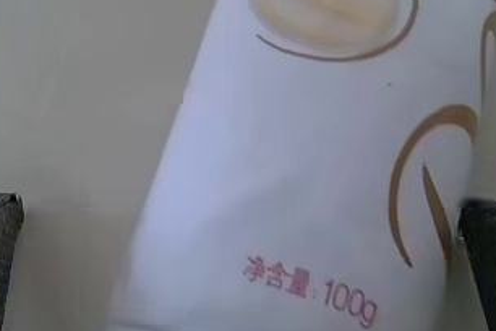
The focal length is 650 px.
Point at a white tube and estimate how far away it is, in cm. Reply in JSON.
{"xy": [277, 296], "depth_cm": 7.7}
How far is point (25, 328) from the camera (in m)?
0.097
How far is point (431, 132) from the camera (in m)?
0.085
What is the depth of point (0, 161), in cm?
10.8
